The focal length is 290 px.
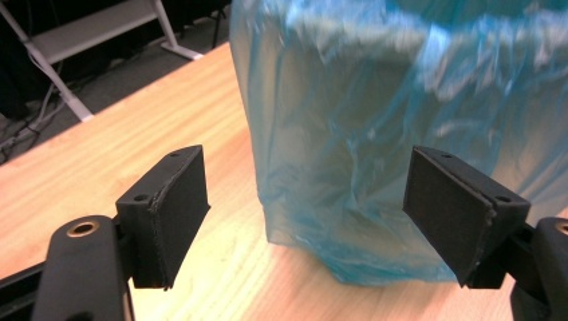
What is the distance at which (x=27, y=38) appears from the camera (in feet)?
4.74

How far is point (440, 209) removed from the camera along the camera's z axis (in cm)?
8.7

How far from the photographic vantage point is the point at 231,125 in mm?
403

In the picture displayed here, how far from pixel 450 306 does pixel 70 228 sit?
0.839 feet

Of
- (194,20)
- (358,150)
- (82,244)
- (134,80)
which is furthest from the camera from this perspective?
(194,20)

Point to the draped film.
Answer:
(374, 134)

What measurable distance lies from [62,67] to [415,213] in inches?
90.45

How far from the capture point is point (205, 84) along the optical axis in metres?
0.48

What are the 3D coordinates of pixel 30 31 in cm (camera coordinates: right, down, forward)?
(-138.6, -70.8, 157.8)

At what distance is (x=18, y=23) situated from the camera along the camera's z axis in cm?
140.6

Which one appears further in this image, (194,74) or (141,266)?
(194,74)

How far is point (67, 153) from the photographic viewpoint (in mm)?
400

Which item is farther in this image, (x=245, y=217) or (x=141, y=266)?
(x=245, y=217)

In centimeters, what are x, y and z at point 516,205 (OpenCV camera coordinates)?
(5.4, 1.0, 6.7)

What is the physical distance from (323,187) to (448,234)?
0.09 m

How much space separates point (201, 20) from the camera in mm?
2378

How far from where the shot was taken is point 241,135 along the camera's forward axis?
15.12 inches

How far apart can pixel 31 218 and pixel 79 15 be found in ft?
6.32
